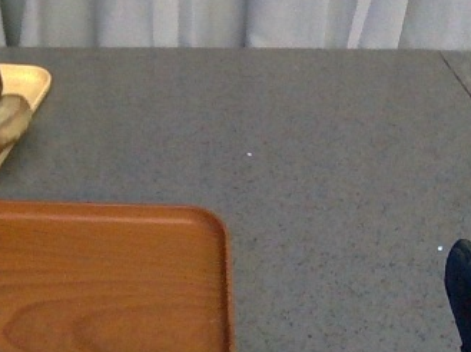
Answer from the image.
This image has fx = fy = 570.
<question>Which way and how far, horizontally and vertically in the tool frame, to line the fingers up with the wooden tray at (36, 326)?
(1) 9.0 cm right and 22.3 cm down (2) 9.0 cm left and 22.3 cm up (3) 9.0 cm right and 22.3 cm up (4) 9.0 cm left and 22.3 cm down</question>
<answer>4</answer>
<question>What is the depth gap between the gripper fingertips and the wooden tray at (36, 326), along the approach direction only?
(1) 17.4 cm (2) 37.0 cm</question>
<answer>1</answer>
